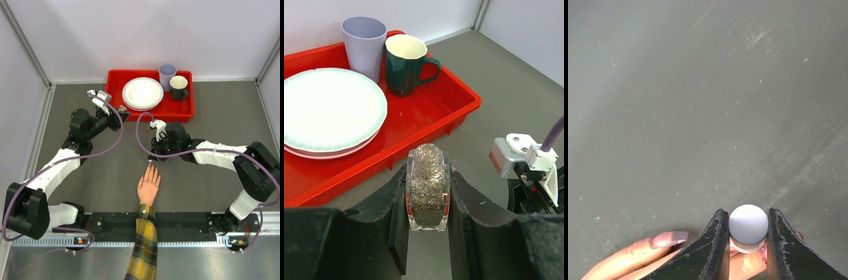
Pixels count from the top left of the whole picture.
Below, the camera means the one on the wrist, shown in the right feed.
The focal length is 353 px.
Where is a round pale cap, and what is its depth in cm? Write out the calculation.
Position in the image: (747, 223)
Edge pixels: (748, 205), (748, 250)
Size in pixels = 250 - 205 = 45 px
Actual size ≈ 1.7 cm
Distance from the camera = focal length · actual size / size in pixels = 353 · 1.7 / 45 = 13.3 cm
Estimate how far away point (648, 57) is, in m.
0.230
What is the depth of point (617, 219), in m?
0.244
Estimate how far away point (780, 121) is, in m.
0.196
